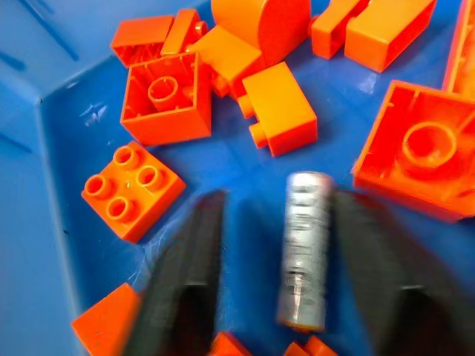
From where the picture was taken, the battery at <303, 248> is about 0.09 m away.
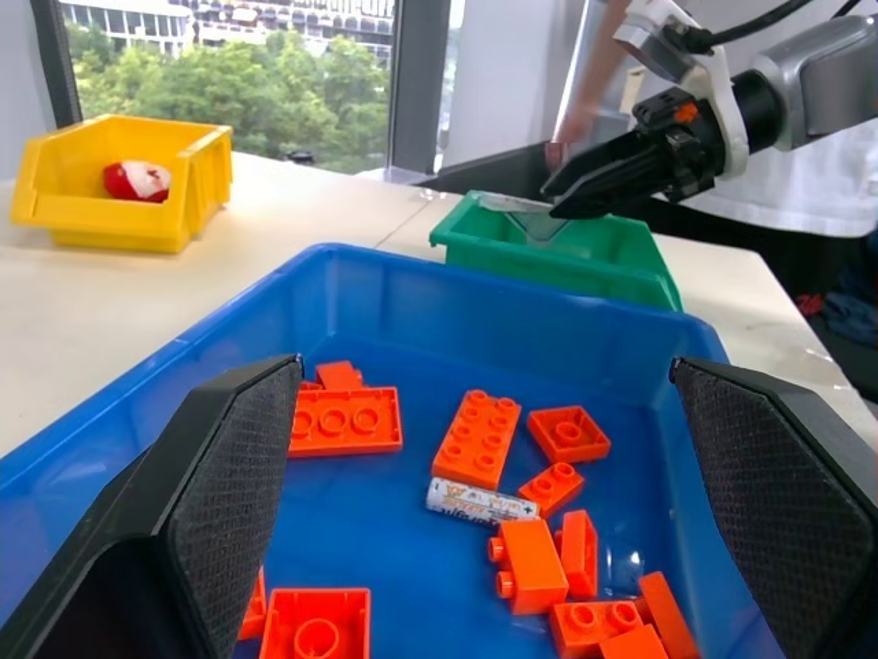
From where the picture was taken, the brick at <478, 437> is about 0.26 m away.
